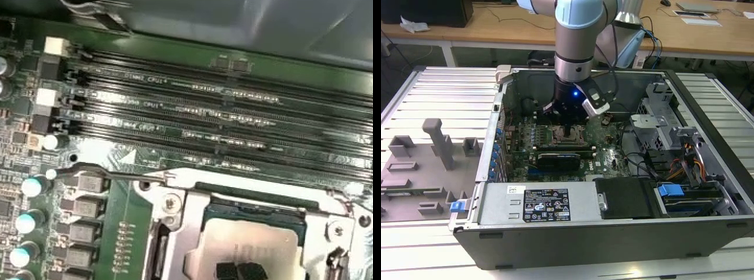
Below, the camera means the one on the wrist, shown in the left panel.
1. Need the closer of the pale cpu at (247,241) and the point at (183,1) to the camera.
The point at (183,1) is nearer the lens.
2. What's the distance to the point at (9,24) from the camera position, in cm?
Somewhere near 17.9 cm.
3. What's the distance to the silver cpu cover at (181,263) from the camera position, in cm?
Close to 17.1 cm.
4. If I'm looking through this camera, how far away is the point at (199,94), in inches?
I'd say 6.9 in.
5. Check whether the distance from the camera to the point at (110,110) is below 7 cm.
No.
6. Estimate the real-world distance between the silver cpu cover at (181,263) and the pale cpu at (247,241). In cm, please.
Approximately 2.8 cm.
